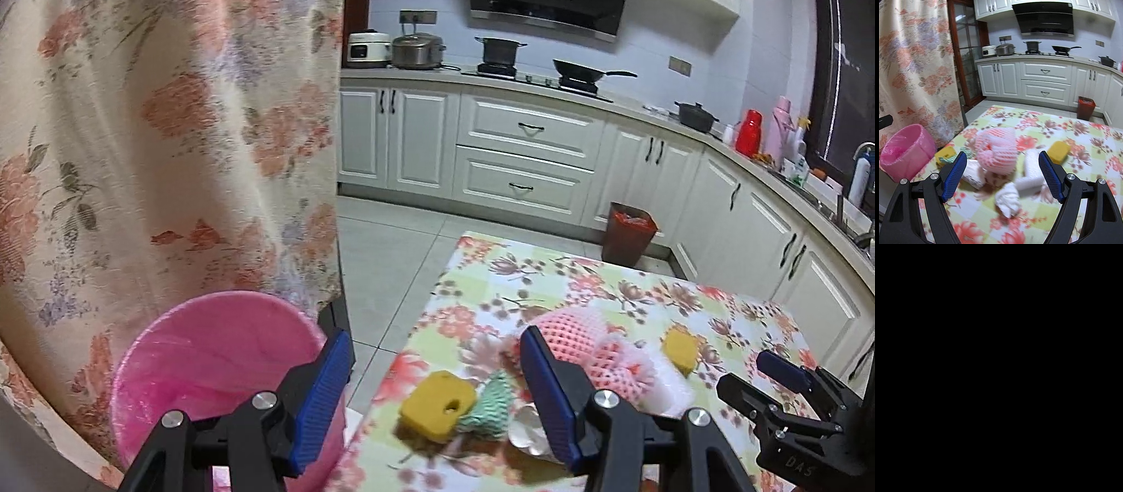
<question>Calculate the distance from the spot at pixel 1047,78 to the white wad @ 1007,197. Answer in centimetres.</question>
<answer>157.4</answer>
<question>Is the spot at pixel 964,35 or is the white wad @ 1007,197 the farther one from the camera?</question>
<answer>spot at pixel 964,35</answer>
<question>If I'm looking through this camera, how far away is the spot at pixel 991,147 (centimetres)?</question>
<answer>23.4</answer>
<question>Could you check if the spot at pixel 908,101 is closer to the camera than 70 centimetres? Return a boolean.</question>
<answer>True</answer>
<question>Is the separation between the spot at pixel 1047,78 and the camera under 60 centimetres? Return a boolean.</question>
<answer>False</answer>
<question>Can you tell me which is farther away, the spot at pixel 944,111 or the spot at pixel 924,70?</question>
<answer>spot at pixel 944,111</answer>
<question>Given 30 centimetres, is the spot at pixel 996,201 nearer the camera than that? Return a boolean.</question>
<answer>True</answer>
